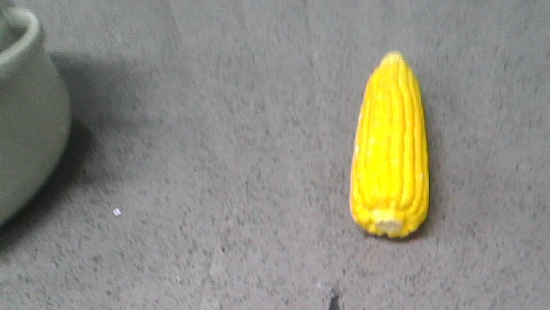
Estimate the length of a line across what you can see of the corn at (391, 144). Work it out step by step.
Physical size ≈ 4.9 cm
Edges: (355, 144), (427, 144)
Size in pixels = 427 − 355 = 72 px
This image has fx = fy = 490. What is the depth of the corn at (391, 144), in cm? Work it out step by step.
Distance from the camera = focal length × physical size / size in pixels = 490 × 4.9 / 72 = 33.3 cm
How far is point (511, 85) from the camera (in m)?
0.424
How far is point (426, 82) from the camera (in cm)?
43.4
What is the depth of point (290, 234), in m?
0.340
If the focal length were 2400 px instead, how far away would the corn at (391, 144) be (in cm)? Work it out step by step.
Distance from the camera = focal length × physical size / size in pixels = 2400 × 4.9 / 72 = 163.3 cm
